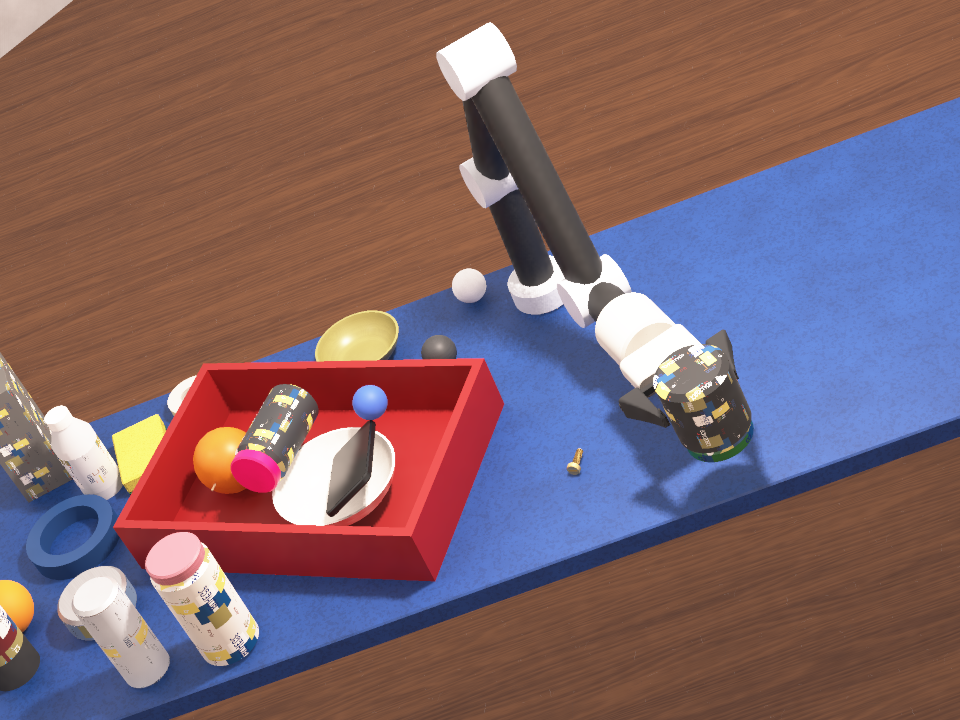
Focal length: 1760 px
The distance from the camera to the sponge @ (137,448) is 7 feet.
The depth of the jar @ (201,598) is 6 feet.
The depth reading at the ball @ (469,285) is 7 feet.
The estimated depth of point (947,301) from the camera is 6 feet.
